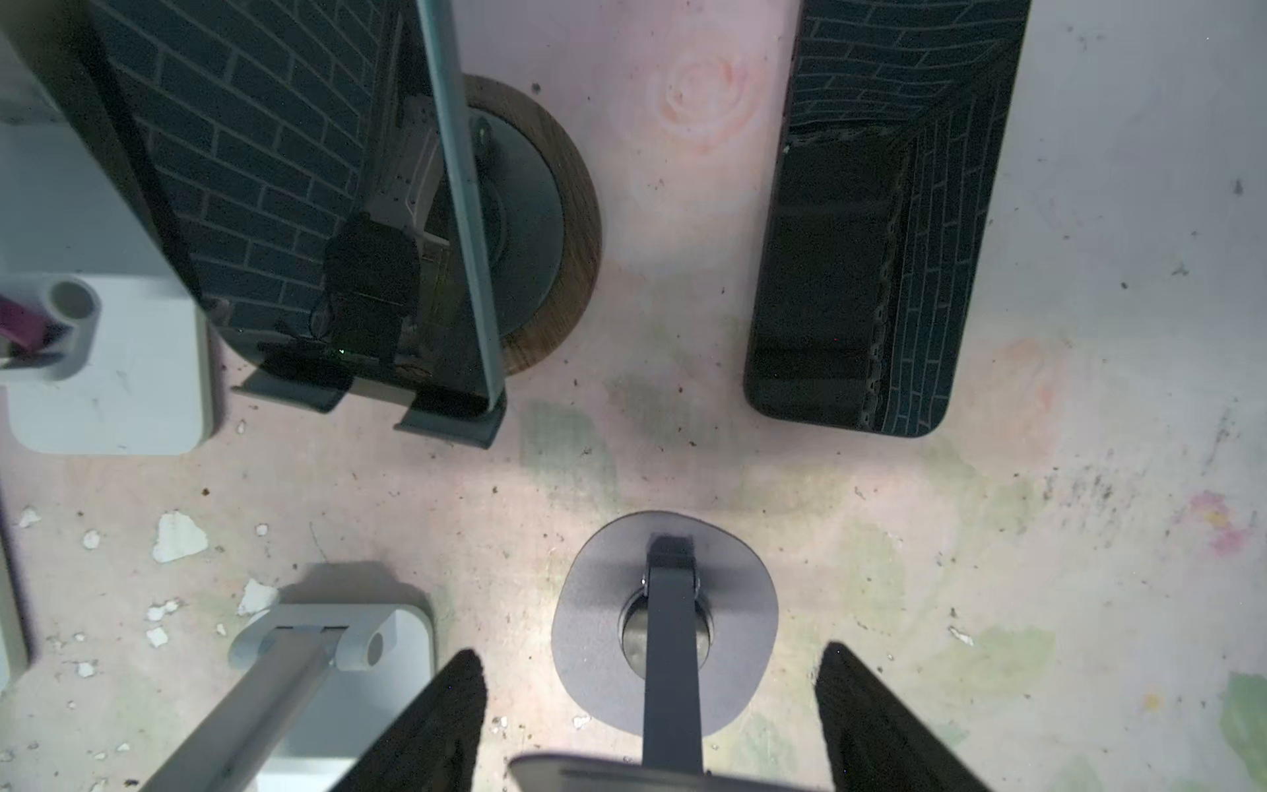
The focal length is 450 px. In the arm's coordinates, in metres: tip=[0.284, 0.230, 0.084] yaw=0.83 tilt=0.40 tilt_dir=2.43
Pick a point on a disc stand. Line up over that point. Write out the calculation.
Disc stand: pixel (596, 618)
Where the gripper would land: (643, 541)
Offset right in the picture ≈ -0.018 m
Offset up in the picture ≈ -0.028 m
Picture right, in the arm's axes = (cos(yaw), sin(yaw)) = (cos(0.83), sin(0.83)) = (0.675, 0.738)
Picture up, in the arm's axes = (-sin(yaw), cos(yaw)) = (-0.738, 0.675)
Move = offset right × picture right + offset up × picture up = -0.018 × (0.675, 0.738) + (-0.028) × (-0.738, 0.675) = (0.009, -0.032) m
Target = tip + move = (0.284, 0.230) + (0.009, -0.032) = (0.293, 0.198) m
Length of the move = √(0.009² + (-0.032)²) = 0.033 m
Lined up before moving (within 0.02 m)? 0.033 ≥ 0.02, so no
